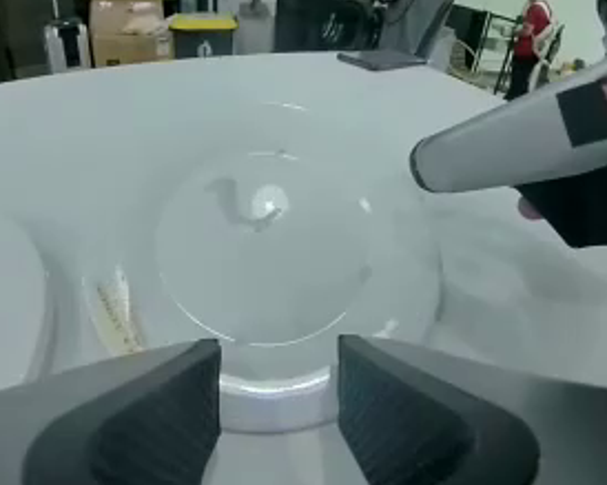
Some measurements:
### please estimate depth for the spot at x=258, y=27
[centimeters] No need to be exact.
I'd say 221 centimeters.

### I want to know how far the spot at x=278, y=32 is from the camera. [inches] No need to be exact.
About 87 inches from the camera.

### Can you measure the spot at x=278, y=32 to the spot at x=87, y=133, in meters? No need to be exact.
It comes to 2.48 meters.

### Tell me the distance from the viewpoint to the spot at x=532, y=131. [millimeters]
Depth: 106 millimeters.

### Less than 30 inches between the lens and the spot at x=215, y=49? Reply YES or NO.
NO

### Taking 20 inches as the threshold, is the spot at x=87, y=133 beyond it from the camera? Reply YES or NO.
NO

